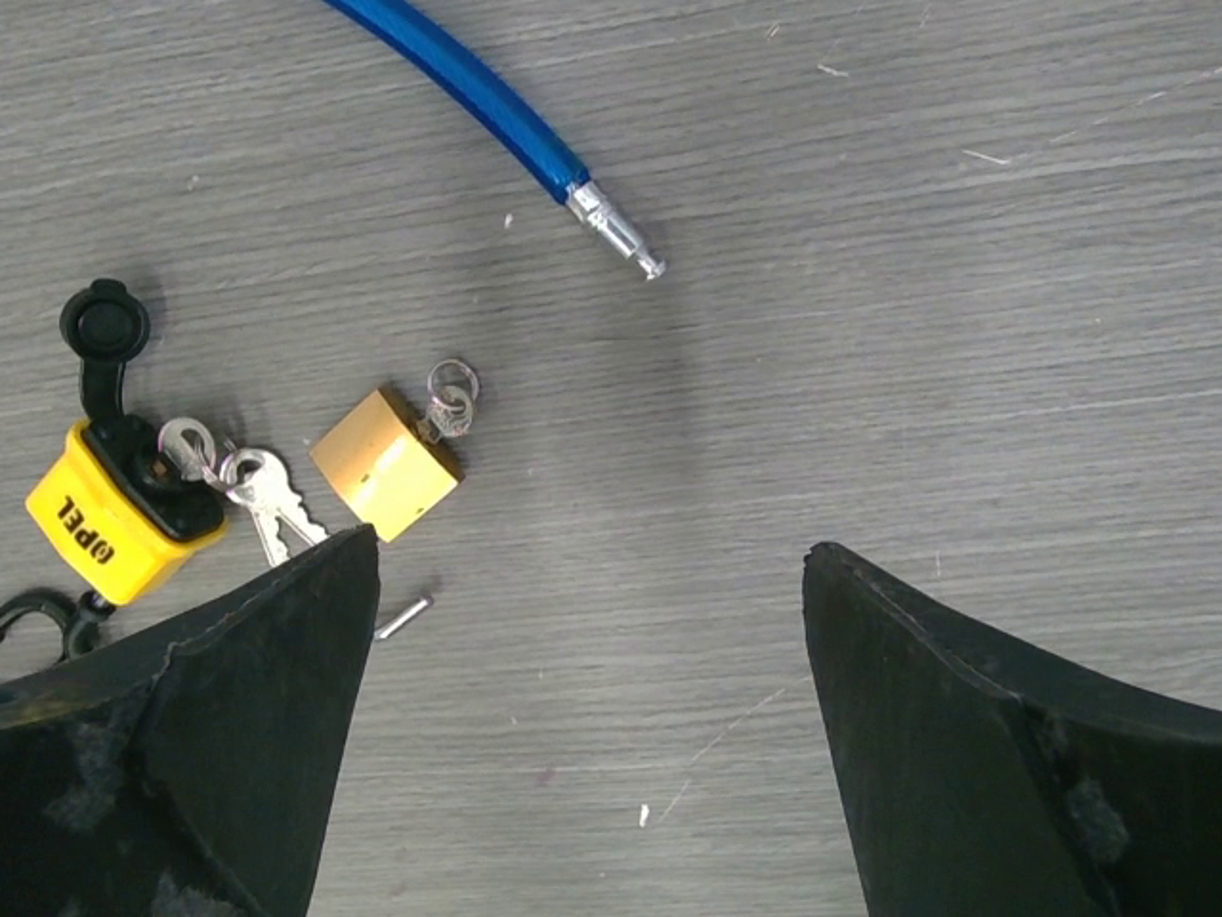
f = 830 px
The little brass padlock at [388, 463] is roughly 3.4 centimeters across.
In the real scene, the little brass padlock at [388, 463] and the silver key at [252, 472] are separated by 4.9 centimeters, point to point.
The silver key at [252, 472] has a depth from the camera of 25.7 centimeters.
